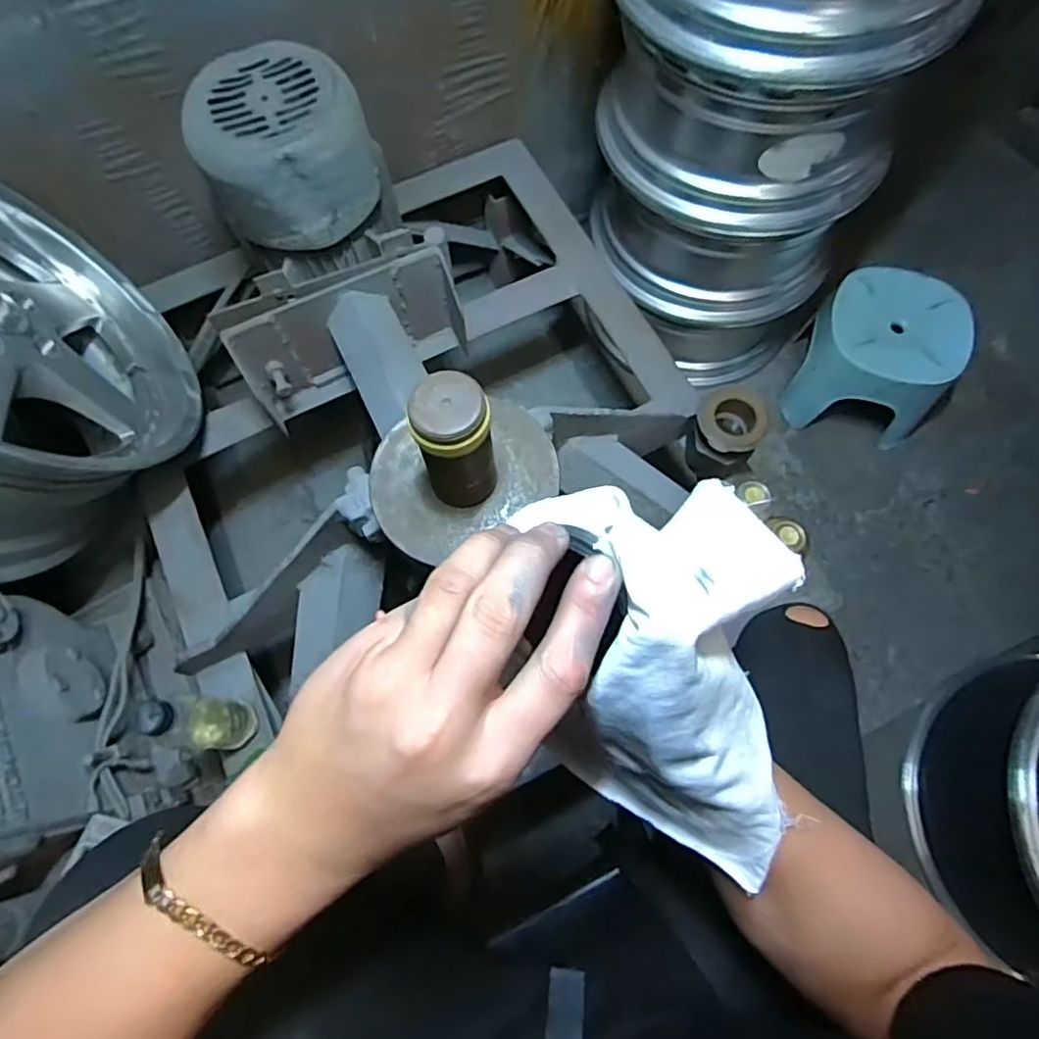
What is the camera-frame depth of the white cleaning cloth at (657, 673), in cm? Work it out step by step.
Edge pixels: (683, 503), (757, 893)
Physical size across the view ≈ 18.2 cm
Size in the image = sqrt((757 - 683)^2 + (893 - 503)^2) = 397 px
Focal length ≈ 610 px
Depth = focal length * physical size / size in the image = 610 * 18.2 / 397 = 28.0 cm
